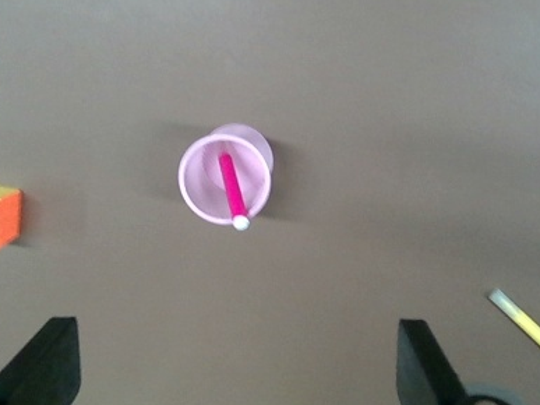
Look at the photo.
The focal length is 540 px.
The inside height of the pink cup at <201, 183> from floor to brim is 3.6 inches.
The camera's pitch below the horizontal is 73 degrees.
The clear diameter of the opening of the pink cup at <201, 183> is 3.3 inches.
